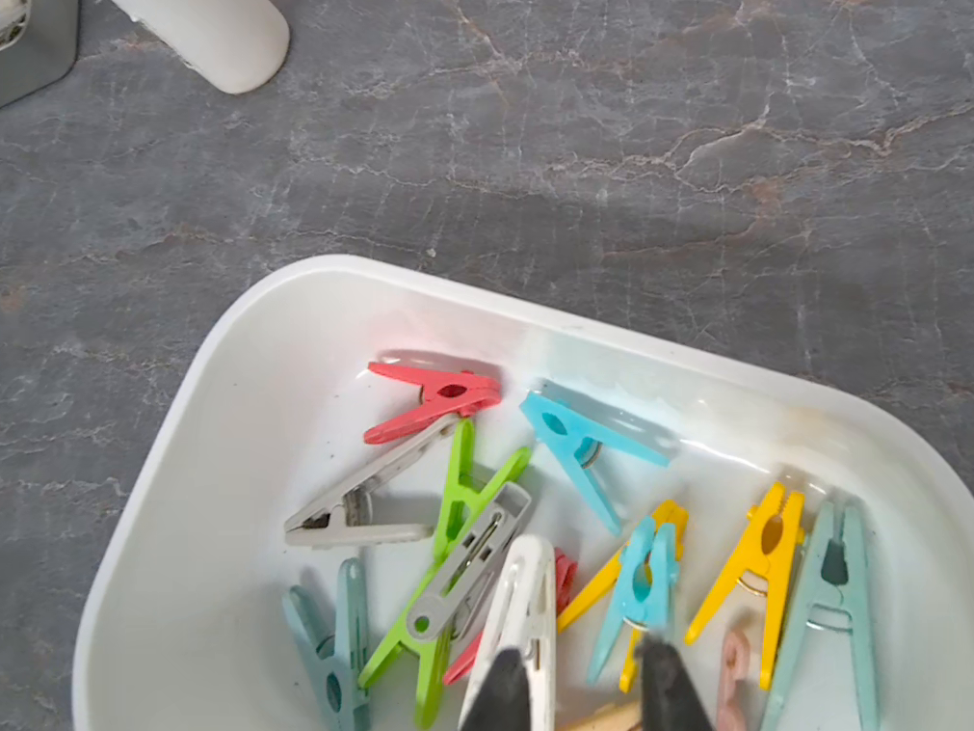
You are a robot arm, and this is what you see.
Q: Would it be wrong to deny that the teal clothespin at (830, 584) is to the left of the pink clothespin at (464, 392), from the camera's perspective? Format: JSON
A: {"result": "no"}
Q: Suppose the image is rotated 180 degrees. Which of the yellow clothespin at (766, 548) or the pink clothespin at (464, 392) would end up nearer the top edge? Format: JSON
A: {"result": "the yellow clothespin"}
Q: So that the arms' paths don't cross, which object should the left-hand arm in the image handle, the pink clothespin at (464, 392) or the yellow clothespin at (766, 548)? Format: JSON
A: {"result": "the pink clothespin"}
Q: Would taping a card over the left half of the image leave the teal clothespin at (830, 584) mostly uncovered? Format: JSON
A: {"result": "yes"}
